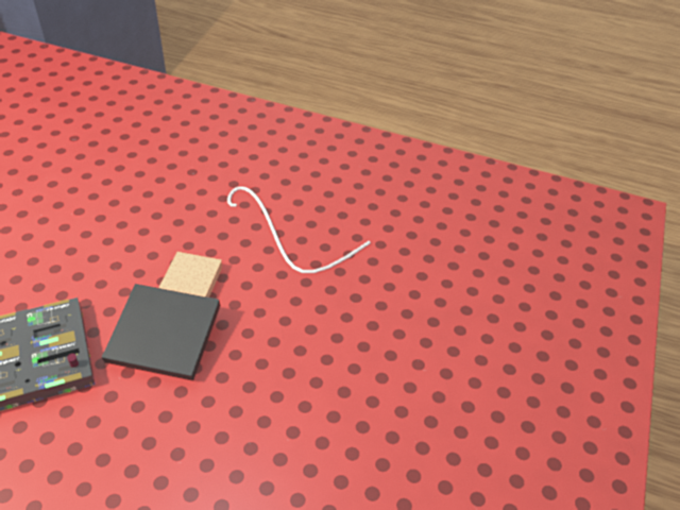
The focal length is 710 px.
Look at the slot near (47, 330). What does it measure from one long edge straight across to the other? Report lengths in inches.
0.6
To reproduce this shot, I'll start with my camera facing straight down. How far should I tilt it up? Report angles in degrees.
43
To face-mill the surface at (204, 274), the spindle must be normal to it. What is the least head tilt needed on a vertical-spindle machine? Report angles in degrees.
0
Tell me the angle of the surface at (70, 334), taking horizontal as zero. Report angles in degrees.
0
